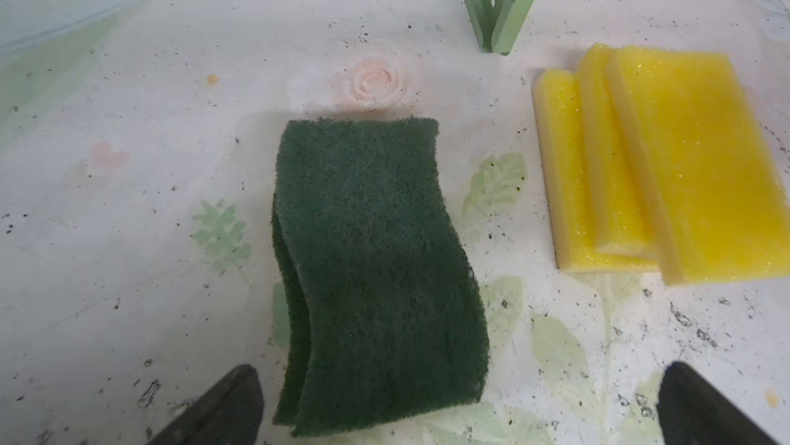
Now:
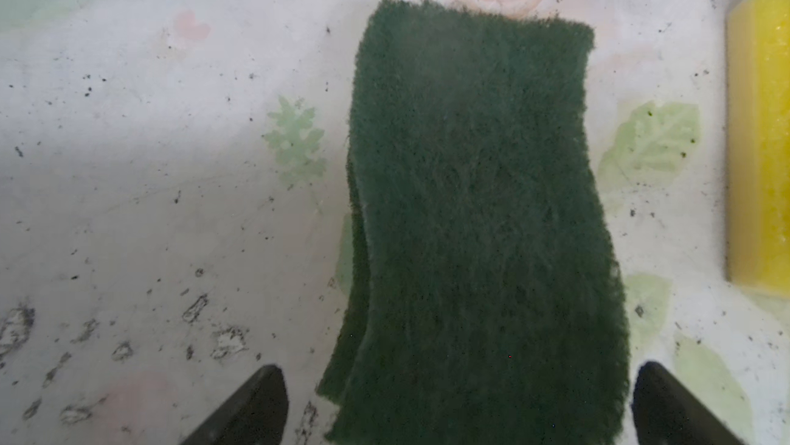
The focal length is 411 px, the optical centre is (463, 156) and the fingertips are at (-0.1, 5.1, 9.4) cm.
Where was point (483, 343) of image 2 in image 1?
[392, 339]
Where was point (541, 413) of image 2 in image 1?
[437, 373]
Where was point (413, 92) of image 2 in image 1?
[321, 182]
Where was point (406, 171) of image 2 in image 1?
[324, 237]
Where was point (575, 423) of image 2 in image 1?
[459, 375]
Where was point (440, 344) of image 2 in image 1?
[364, 347]
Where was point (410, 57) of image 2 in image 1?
[315, 159]
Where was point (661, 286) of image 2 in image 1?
[516, 283]
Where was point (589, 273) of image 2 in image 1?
[455, 277]
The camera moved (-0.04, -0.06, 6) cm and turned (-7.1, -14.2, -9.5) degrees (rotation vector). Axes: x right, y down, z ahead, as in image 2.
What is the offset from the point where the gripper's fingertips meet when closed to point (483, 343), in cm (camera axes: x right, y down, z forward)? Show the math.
Same point in image 1: (392, 339)
Lens distortion: small
With the camera's turn undone = (392, 339) rotated by (7.1, 14.2, 9.5) degrees = (472, 273)
Disparity in y = 273 − 343 = -70 px
Pixels from centre = 273 − 156 = 117 px
Depth = (focal length × move down − pixels from centre × move ahead) ÷ disparity = (411 × (-0.06) − 117 × 6) ÷ (-70) = (-24.66 − 702) ÷ (-70) = -726.66 ÷ (-70) = 10.4 cm
Right of the camera ≈ 0.5 cm
Down from the camera ≈ 4.4 cm
Offset = (right, down, depth) − fingertips = (0.5, 4.4, 10.4) − (-0.1, 5.1, 9.4) = (0.6, -0.7, 1.0) cm
Would the fingertips close on that exact spot? maybe
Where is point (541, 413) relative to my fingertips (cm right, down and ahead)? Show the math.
Same point in image 1: (437, 373)
Lens distortion: small
With the camera's turn undone = (437, 373) rotated by (7.1, 14.2, 9.5) degrees = (508, 314)
Disparity in y = 314 − 413 = -99 px
Pixels from centre = 314 − 156 = 158 px
Depth = (focal length × move down − pixels from centre × move ahead) ÷ disparity = (411 × (-0.06) − 158 × 6) ÷ (-99) = (-24.66 − 948) ÷ (-99) = -972.66 ÷ (-99) = 9.8 cm
Right of the camera ≈ 1.9 cm
Down from the camera ≈ 5.7 cm
Offset = (right, down, depth) − fingertips = (1.9, 5.7, 9.8) − (-0.1, 5.1, 9.4) = (2.0, 0.6, 0.4) cm
Would the fingertips close on that exact spot? yes
